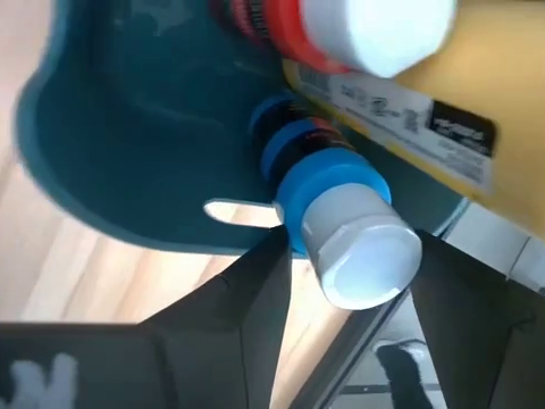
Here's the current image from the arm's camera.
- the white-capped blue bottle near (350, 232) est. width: 0.029 metres
